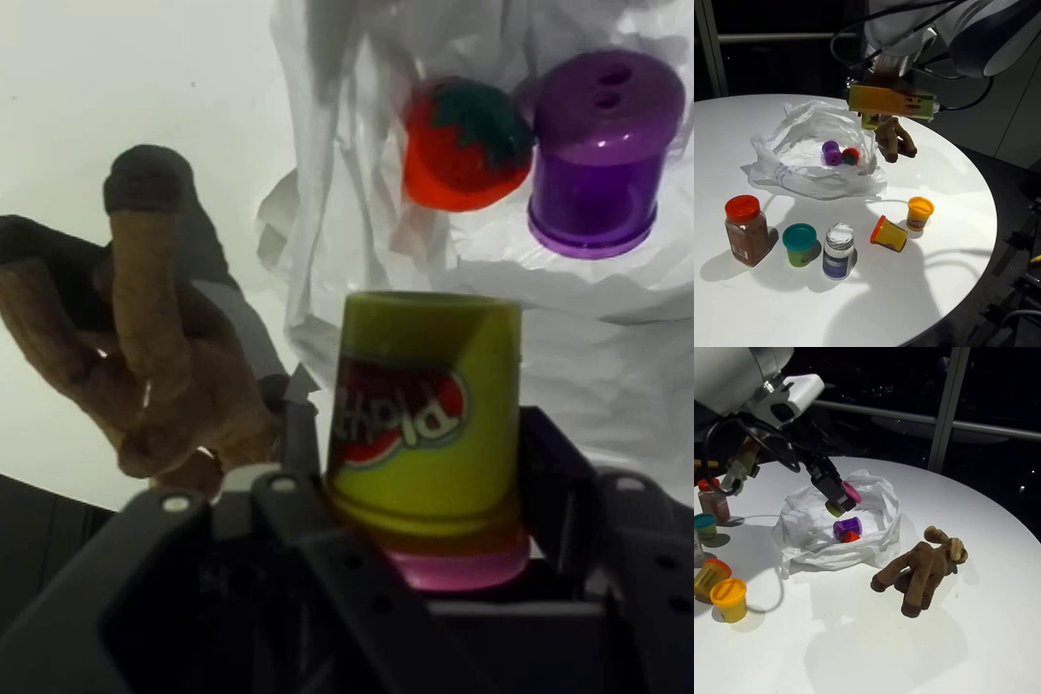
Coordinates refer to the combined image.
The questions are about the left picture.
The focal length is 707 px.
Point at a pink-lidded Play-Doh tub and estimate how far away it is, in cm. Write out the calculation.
Pixel: (427, 425)
Edges: (328, 446), (519, 436)
Span in pixels = sqrt((519 - 328)**2 + (446 - 436)**2) = 191 px
Physical span ~ 3.8 cm
Distance = focal length * physical span / span in pixels = 707 * 3.8 / 191 = 14.1 cm
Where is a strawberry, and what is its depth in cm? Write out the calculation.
Pixel: (468, 148)
Edges: (466, 212), (469, 81)
Span in pixels = sqrt((469 - 466)**2 + (212 - 81)**2) = 131 px
Physical span ~ 4.5 cm
Distance = focal length * physical span / span in pixels = 707 * 4.5 / 131 = 24.3 cm
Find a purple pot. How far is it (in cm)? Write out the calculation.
Pixel: (596, 196)
Edges: (602, 259), (610, 49)
Span in pixels = sqrt((610 - 602)**2 + (259 - 49)**2) = 210 px
Physical span ~ 7.4 cm
Distance = focal length * physical span / span in pixels = 707 * 7.4 / 210 = 24.9 cm
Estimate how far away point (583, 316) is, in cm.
35.5
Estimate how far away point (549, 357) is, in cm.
32.8
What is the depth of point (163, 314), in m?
0.282
